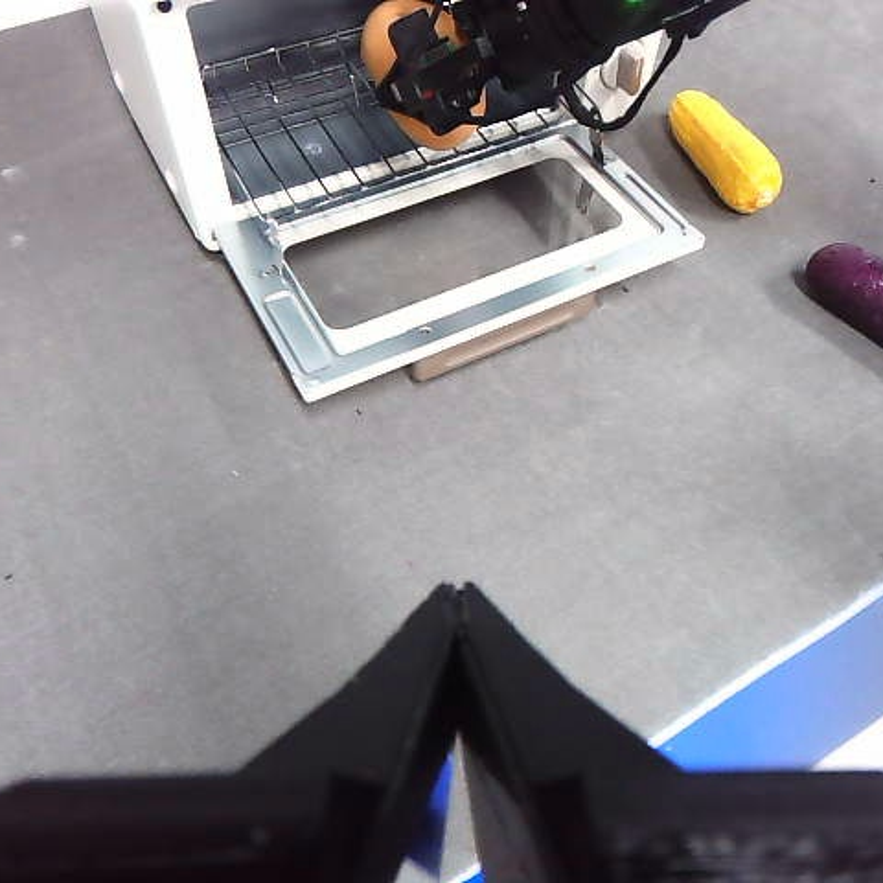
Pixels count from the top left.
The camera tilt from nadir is 32°.
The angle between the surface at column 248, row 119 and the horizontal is 3°.
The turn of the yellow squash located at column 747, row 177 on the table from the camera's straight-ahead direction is 26°.
